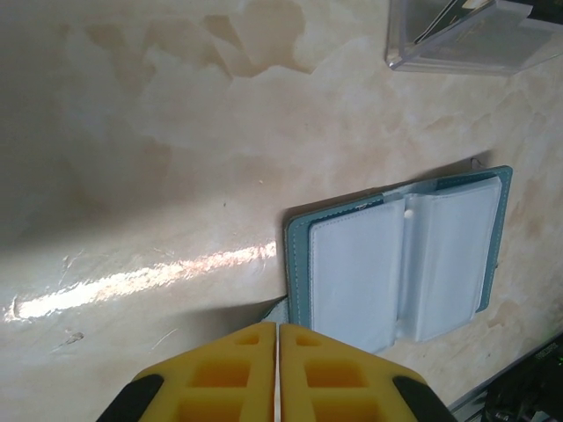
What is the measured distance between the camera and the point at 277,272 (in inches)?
6.34

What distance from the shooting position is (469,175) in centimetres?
19.9

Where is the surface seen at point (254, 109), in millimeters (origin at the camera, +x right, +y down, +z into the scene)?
(-8, -40, 133)

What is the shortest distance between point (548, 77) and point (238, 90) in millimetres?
226

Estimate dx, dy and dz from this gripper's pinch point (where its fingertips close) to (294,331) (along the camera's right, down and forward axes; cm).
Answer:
(0.4, -0.5, -0.9)

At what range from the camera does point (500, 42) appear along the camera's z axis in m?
0.16

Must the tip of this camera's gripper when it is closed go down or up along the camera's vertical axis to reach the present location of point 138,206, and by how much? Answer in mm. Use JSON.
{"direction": "up", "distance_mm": 37}

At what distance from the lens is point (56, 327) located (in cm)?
11.9

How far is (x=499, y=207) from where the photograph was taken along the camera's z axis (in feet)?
0.70

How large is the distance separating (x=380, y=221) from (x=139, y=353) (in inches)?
4.94

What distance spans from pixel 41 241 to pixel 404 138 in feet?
0.54

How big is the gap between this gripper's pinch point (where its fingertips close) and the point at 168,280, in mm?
60

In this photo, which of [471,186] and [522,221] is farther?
[522,221]

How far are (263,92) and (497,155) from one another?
177 millimetres

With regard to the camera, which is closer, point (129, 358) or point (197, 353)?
point (197, 353)

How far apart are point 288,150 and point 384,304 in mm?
108

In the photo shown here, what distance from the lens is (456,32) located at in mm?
139

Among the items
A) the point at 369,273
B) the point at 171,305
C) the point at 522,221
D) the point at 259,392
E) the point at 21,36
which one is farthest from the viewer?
the point at 522,221

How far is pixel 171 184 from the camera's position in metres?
0.12

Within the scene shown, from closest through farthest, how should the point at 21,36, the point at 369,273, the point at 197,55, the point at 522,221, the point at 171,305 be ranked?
1. the point at 21,36
2. the point at 197,55
3. the point at 171,305
4. the point at 369,273
5. the point at 522,221

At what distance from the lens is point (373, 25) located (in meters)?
0.15

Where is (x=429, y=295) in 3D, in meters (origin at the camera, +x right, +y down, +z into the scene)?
(0.091, 0.048, 0.202)

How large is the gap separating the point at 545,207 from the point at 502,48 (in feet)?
0.59

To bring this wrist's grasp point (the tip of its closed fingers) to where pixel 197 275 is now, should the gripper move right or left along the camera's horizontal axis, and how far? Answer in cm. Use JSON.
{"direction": "left", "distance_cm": 3.3}

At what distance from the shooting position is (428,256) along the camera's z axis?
0.19 m

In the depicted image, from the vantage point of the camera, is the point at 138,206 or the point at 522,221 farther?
the point at 522,221

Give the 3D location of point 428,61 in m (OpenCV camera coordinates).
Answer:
(0.076, -0.076, 0.169)
